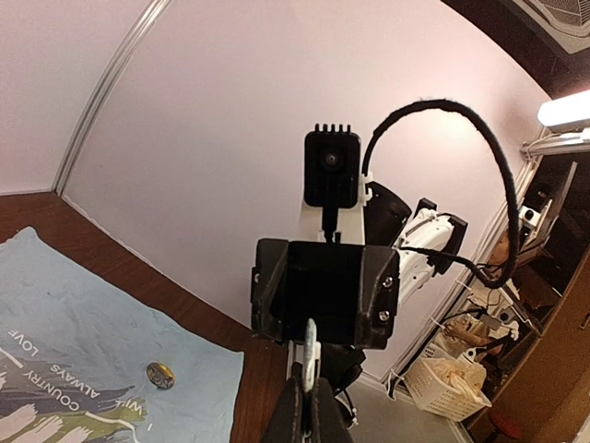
1. farther from camera: the white round disc near 311,342 than the light blue printed T-shirt near 74,314? (yes/no)
no
2. Compute the depth of the small dull-gold disc near 160,375 in camera coordinates. In centimetres, please. A rough figure will do. Write numbers in words.
thirty-six centimetres
3. Does the camera see the spot at pixel 477,196 from a shorter distance than the spot at pixel 167,302? (yes/no)
no
4. If I'm looking through this camera, how far away is the spot at pixel 185,379? In centimetres, please. A rough figure will do. Write numbers in words.
thirty-nine centimetres
5. Does the spot at pixel 43,173 lie beyond 42 centimetres of the camera? (yes/no)
yes
6. Between the spot at pixel 185,379 and the light blue printed T-shirt near 74,314, what's the distance? In centimetres, please. A rough figure will do. Write numbers in words.
nineteen centimetres
